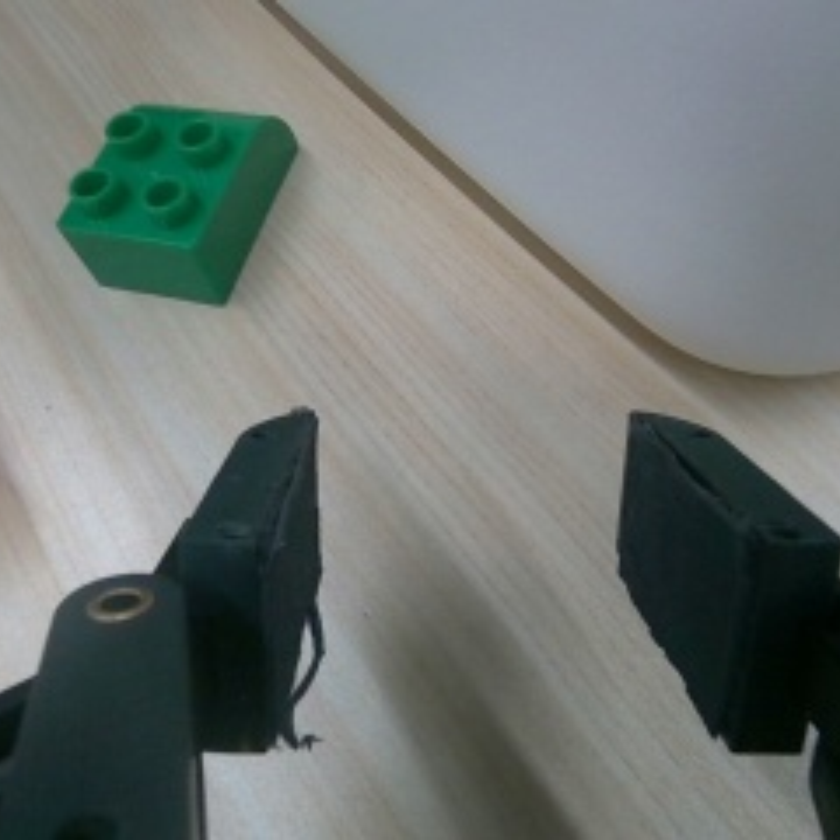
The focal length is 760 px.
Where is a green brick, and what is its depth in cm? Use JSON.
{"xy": [176, 190], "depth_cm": 14.8}
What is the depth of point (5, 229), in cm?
17.9
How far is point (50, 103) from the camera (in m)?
0.199
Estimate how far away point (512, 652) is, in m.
0.121
